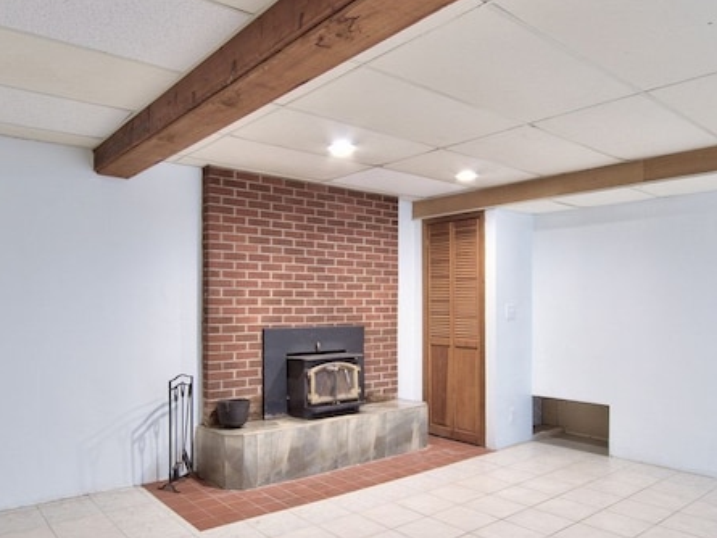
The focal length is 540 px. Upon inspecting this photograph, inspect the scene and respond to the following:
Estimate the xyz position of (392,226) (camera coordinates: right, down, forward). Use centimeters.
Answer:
(35, -44, 582)

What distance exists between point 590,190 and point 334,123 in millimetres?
2351

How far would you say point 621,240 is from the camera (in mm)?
5185

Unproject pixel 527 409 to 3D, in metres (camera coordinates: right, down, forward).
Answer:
(1.77, 1.49, 5.70)

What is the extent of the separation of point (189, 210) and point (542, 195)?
2988 millimetres

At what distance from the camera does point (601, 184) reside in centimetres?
441

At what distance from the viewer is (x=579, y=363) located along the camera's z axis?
5.42 meters

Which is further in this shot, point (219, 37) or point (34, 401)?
point (34, 401)

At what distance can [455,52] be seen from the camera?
245cm

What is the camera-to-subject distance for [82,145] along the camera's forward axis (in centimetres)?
388

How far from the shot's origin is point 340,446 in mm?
4547

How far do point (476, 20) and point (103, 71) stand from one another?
1.74 meters

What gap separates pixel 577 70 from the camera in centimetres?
263

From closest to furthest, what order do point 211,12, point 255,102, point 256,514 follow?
point 211,12 → point 255,102 → point 256,514

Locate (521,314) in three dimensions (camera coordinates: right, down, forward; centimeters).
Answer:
(167, 49, 567)

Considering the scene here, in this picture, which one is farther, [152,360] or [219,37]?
[152,360]

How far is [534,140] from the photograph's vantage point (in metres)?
3.73

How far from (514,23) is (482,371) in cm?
380

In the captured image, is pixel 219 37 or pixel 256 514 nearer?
pixel 219 37

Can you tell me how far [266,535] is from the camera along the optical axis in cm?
317

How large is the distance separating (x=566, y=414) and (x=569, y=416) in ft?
0.13

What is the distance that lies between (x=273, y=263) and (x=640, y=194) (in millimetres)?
3178

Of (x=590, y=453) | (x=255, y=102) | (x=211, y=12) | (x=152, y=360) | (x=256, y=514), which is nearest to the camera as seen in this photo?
(x=211, y=12)
